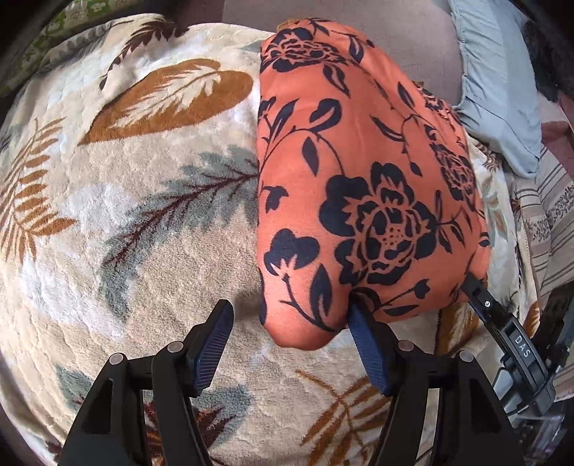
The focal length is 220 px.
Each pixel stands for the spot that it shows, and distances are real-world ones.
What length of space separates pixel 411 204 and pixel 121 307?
7.34 inches

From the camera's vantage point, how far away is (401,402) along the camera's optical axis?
4.5 centimetres

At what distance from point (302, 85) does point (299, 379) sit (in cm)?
18.6

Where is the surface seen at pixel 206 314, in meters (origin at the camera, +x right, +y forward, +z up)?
(-0.048, 0.119, -0.043)

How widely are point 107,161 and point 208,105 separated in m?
0.097

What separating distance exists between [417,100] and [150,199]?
0.246 metres

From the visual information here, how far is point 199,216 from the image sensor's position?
0.134 meters

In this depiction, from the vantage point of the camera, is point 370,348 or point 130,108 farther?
point 130,108

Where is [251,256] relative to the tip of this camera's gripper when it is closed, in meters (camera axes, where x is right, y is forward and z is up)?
(-0.023, 0.005, 0.025)

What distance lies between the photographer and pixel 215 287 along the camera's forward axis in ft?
0.410

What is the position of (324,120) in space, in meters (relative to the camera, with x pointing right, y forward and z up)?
(0.018, 0.102, 0.062)

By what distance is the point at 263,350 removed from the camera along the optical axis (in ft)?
0.408

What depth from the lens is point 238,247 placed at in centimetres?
13.6

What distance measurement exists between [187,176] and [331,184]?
10.0cm

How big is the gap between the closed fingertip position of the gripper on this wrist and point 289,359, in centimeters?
4.1

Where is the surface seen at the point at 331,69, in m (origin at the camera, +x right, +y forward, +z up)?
(0.028, 0.113, 0.113)

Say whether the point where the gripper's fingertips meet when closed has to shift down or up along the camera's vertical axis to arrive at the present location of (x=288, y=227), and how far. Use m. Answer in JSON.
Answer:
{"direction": "up", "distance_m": 0.040}

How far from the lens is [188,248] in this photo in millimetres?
127

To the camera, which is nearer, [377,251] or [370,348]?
[370,348]

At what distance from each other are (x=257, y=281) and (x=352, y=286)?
0.058 m

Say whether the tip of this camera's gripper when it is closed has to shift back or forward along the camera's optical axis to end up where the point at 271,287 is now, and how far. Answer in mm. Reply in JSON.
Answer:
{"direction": "back", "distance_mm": 33}

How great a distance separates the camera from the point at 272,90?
4.76 inches

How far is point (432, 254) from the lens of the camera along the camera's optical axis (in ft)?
0.399

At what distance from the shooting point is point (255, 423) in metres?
0.109
